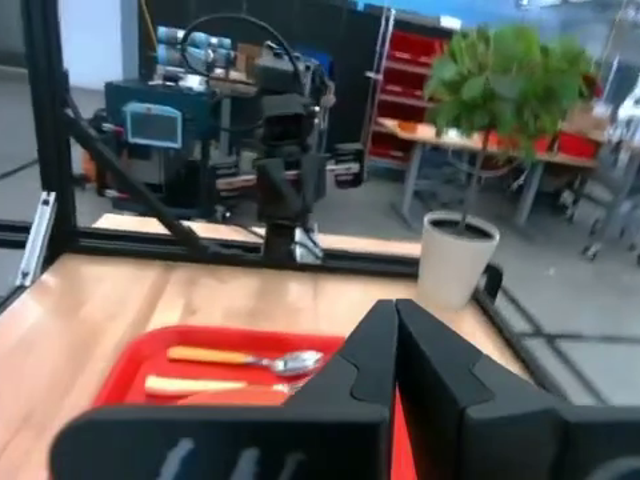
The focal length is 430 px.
### depth check: pixel 471,114 vs pixel 551,255, which is farther
pixel 551,255

### ok so pixel 266,66 and pixel 536,338, which one is further away from the camera in this shot
pixel 536,338

### Please determine how far apart pixel 64,248 and pixel 335,307 are. [millimeters]
422 mm

### Let me know the depth of pixel 134,292. [millimeters]
620 mm

### I need to know: is pixel 335,307 over 500 mm from the camera?
yes

